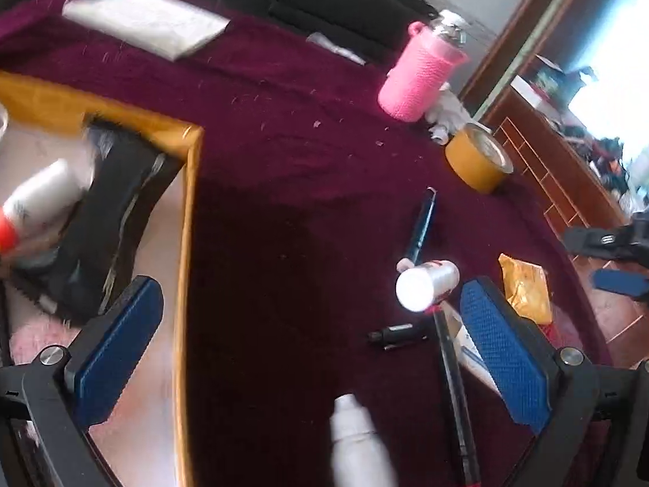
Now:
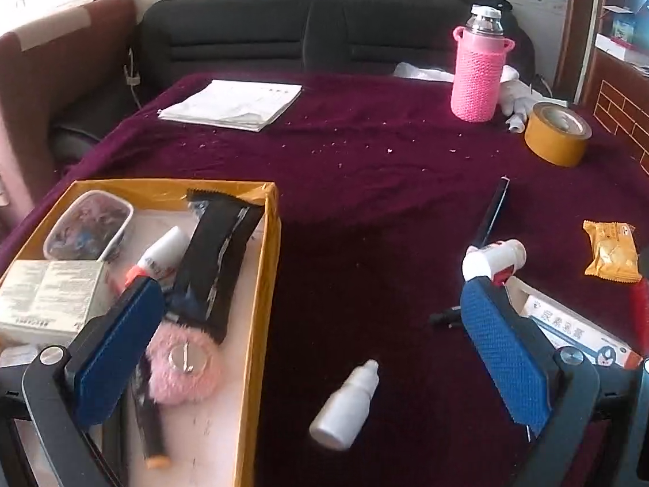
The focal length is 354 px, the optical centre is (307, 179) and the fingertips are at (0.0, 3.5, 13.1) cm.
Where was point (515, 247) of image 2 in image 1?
[452, 270]
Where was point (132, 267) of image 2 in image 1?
out of view
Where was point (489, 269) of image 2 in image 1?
[433, 289]
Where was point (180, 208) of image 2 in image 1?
[71, 134]
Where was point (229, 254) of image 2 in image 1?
[133, 219]
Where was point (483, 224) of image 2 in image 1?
[413, 236]
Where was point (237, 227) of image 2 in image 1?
[148, 182]
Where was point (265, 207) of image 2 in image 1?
[187, 162]
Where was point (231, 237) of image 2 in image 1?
[139, 196]
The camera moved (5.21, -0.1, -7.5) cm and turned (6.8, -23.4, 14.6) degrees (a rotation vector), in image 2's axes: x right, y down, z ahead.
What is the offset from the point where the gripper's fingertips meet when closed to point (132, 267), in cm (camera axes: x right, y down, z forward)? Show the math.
Match in image 1: out of view, so can't triangulate
Depth by eye ~ 25.6 cm
Right of the camera ~ -14.2 cm
Down from the camera ~ 7.1 cm
Offset = (right, down, depth) - fingertips = (-14.2, 7.1, 25.6) - (0.0, 3.5, 13.1) = (-14.2, 3.6, 12.5) cm
Between the fingers? no
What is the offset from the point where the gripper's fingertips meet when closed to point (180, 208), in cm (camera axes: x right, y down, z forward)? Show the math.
Match in image 1: (71, 134)
Lens distortion: too large to triangulate
Depth by eye ~ 33.1 cm
Right of the camera ~ -12.5 cm
Down from the camera ~ 2.9 cm
Offset = (right, down, depth) - fingertips = (-12.5, 2.9, 33.1) - (0.0, 3.5, 13.1) = (-12.5, -0.6, 20.0) cm
Between the fingers? no
